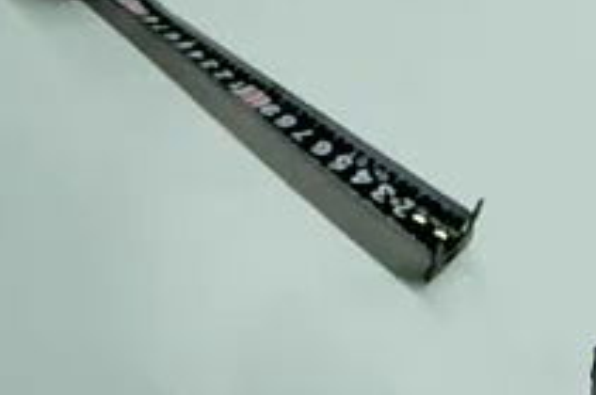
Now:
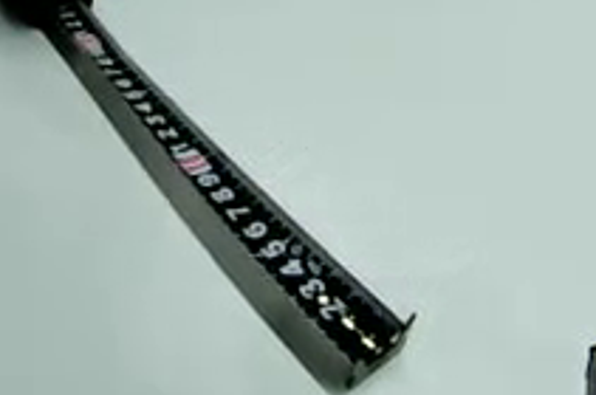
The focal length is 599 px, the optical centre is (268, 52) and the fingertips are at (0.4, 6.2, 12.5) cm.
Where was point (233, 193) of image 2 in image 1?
[296, 119]
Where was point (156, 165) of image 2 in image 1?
[215, 105]
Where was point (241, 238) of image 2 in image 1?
[308, 160]
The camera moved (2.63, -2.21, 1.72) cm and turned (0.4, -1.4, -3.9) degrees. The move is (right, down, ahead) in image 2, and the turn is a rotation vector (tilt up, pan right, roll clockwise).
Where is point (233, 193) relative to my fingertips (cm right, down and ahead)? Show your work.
Match in image 1: (296, 119)
Lens distortion: small
With the camera's turn undone = (296, 119) rotated by (-0.4, 1.4, 3.9) degrees = (306, 126)
Disparity in x = 306 - 233 = 73 px
Pixels from centre = 306 - 268 = 38 px
Depth = (focal length * move right - pixels from centre * move ahead) / disparity = (599 * 2.63 - 38 * 1.72) / 73 = (1575.37 - 65.36) / 73 = 1510.01 / 73 = 20.7 cm
Right of the camera ~ -1.3 cm
Down from the camera ~ 5.0 cm
From the fingertips = (right, down, depth) - fingertips = (-1.3, 5.0, 20.7) - (0.4, 6.2, 12.5) = (-1.7, -1.2, 8.2) cm
Between the fingers? no
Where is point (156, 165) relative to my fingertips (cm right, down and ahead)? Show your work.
Match in image 1: (215, 105)
Lens distortion: small
With the camera's turn undone = (215, 105) rotated by (-0.4, 1.4, 3.9) degrees = (226, 106)
Disparity in x = 226 - 156 = 70 px
Pixels from centre = 226 - 268 = -42 px
Depth = (focal length * move right - pixels from centre * move ahead) / disparity = (599 * 2.63 - (-42) * 1.72) / 70 = (1575.37 - (-72.24)) / 70 = 1647.61 / 70 = 23.5 cm
Right of the camera ~ -4.5 cm
Down from the camera ~ 4.6 cm
From the fingertips = (right, down, depth) - fingertips = (-4.5, 4.6, 23.5) - (0.4, 6.2, 12.5) = (-4.9, -1.6, 11.0) cm
Between the fingers? no
